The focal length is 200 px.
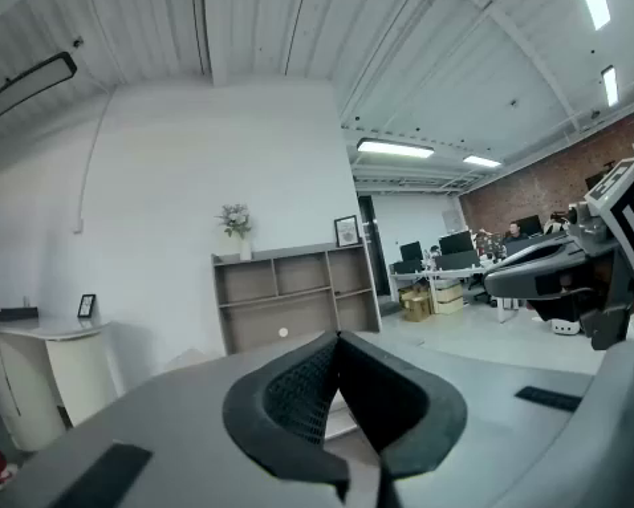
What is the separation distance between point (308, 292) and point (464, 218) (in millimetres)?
5978

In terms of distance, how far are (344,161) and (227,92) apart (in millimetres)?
1151

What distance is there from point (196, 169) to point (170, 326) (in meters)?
1.001

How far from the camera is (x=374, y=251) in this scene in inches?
170.32

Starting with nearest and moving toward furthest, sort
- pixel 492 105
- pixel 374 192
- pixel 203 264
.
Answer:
pixel 203 264 → pixel 492 105 → pixel 374 192

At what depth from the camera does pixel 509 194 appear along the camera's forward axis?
12.035 ft

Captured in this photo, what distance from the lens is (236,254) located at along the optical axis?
118.9 cm

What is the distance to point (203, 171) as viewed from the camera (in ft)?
3.907

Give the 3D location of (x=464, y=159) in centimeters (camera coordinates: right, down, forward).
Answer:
(270.0, -170.3, 286.0)

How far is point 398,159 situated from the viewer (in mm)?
3418

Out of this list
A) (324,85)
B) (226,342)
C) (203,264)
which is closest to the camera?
(226,342)

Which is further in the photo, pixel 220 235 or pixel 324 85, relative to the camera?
pixel 324 85

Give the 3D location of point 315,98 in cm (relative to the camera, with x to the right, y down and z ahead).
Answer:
(-4.4, -138.6, 149.6)

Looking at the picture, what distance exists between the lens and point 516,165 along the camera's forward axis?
3324mm

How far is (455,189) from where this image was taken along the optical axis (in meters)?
4.681

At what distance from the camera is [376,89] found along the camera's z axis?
177.7 cm

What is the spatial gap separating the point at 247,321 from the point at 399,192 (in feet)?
14.920

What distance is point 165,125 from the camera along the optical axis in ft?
3.743

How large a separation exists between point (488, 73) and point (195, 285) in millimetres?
3569

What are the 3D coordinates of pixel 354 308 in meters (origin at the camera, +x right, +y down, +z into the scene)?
(0.250, 0.370, 1.321)

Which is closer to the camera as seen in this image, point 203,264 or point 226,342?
point 226,342

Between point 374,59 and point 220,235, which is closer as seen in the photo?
point 220,235

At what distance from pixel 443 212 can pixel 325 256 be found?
5.081m
